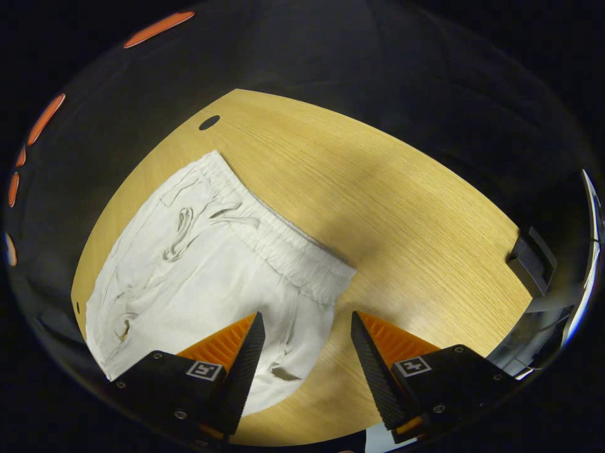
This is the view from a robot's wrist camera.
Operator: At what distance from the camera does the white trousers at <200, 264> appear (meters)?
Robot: 0.219 m
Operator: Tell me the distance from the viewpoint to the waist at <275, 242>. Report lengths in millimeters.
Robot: 206 mm
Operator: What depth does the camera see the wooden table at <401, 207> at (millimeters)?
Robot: 189 mm
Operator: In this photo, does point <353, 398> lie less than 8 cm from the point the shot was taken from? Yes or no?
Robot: no
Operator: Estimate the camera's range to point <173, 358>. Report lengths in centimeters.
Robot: 6.1 cm
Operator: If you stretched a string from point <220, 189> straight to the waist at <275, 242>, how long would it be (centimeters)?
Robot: 12.4 cm
